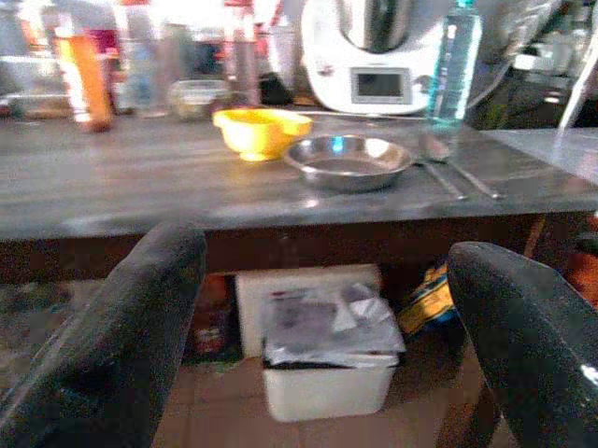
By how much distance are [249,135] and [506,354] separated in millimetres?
458

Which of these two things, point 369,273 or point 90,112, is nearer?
point 90,112

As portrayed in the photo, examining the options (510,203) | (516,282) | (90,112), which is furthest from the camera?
(90,112)

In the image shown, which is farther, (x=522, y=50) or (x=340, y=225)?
(x=522, y=50)

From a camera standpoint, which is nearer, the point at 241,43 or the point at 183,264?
the point at 183,264

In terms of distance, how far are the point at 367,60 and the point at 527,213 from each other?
1.565 feet

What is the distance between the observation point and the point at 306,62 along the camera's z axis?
2.535 ft

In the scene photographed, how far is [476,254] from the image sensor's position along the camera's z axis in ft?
0.30

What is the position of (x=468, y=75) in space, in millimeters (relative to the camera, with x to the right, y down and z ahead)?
(308, -271, 695)

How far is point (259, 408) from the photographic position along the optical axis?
0.98 metres

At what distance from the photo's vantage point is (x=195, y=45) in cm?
89.5

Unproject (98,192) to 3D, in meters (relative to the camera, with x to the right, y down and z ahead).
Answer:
(-0.233, -0.033, 0.434)

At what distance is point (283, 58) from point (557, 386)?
944 mm

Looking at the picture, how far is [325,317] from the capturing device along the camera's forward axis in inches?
35.55

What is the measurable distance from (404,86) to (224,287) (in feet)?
2.20

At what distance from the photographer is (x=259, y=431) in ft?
3.04

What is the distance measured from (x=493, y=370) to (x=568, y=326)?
0.02m

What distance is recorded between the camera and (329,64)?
77.1 centimetres

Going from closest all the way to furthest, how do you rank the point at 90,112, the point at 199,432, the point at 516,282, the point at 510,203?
the point at 516,282 < the point at 510,203 < the point at 90,112 < the point at 199,432

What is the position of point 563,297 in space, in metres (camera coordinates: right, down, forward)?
(0.048, 0.014, 0.069)

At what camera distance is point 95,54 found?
631 mm

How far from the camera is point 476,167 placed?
0.52 metres

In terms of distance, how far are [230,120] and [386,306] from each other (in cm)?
59.9
